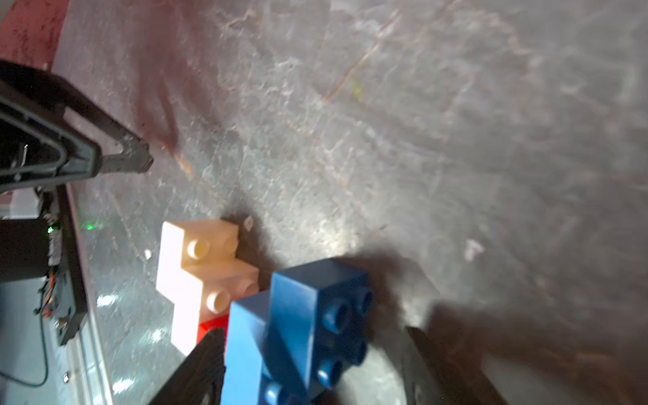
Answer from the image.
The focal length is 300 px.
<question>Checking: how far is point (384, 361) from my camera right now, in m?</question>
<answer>0.113</answer>
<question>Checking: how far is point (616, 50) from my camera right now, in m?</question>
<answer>0.076</answer>
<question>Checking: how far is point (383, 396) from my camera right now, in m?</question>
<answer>0.113</answer>
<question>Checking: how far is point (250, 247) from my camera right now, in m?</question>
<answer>0.155</answer>
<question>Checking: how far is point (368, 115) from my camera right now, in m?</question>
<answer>0.116</answer>
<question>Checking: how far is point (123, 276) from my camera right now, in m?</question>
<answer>0.248</answer>
